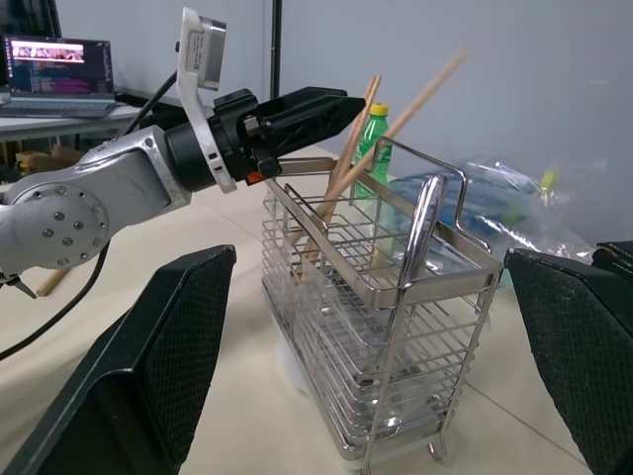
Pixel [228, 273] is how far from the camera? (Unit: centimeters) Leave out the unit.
9.8
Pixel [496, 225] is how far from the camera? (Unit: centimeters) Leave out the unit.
49.2
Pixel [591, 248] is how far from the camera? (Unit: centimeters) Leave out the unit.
39.8
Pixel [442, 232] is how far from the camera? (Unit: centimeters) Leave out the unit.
24.4
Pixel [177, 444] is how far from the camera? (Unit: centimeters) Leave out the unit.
6.6
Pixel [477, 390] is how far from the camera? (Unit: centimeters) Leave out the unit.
32.0
